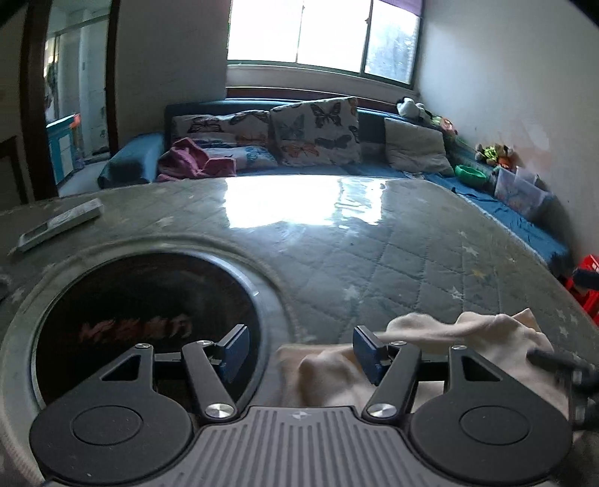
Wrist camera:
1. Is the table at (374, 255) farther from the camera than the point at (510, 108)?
No
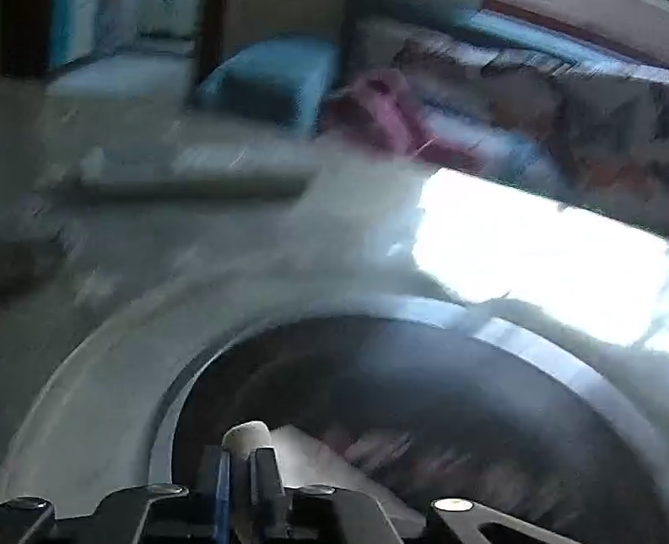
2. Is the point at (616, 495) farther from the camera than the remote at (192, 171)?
No
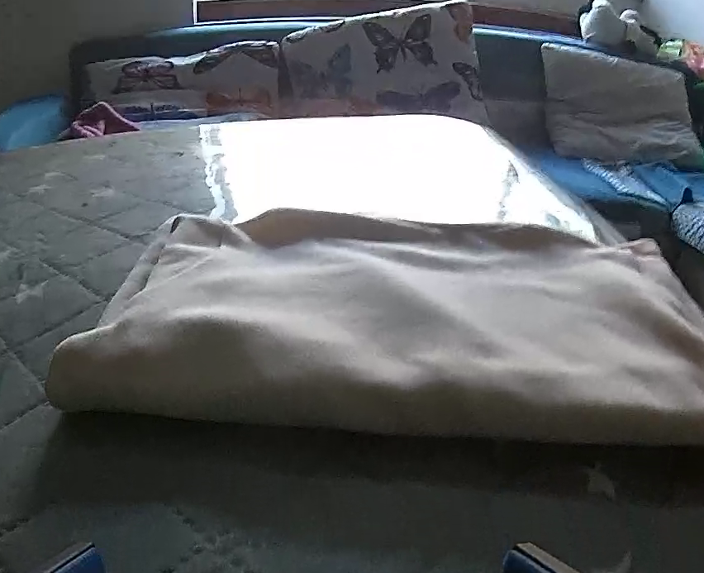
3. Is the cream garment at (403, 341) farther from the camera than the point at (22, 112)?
No
